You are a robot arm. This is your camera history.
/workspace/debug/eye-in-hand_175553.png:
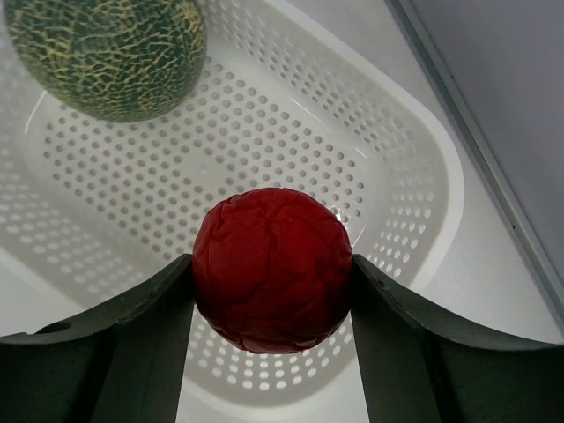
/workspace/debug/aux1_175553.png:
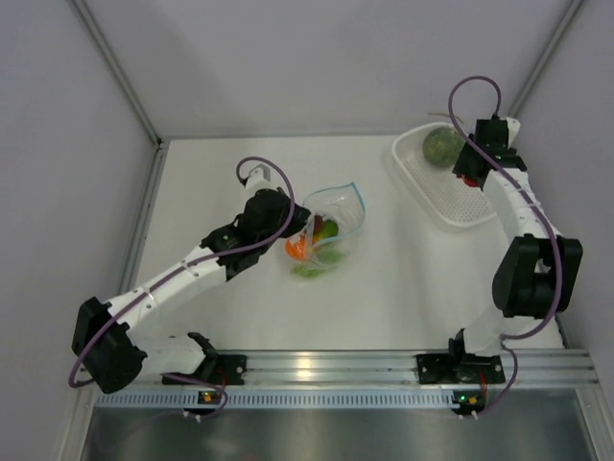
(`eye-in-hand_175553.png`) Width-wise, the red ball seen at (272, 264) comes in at 0.058 m.
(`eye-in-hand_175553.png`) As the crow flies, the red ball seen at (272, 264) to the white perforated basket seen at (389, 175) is 0.205 m.
